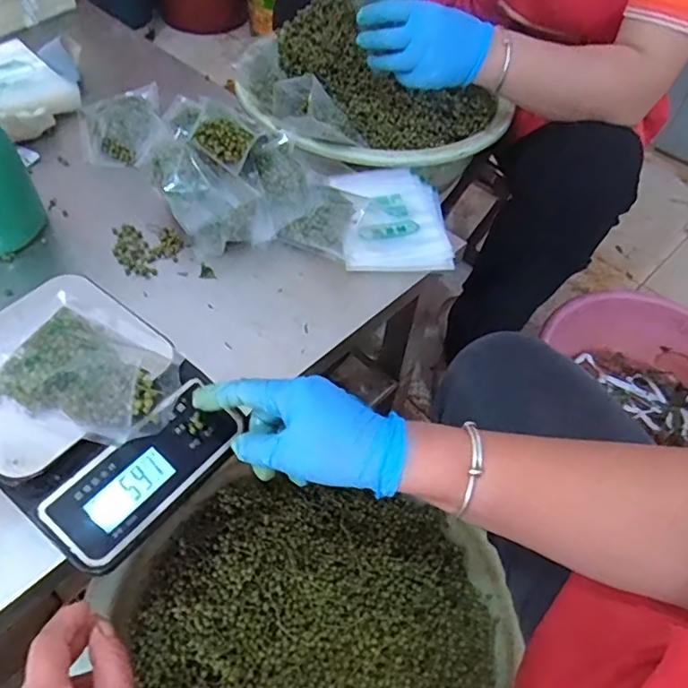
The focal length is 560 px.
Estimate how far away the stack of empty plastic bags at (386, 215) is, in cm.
60.6
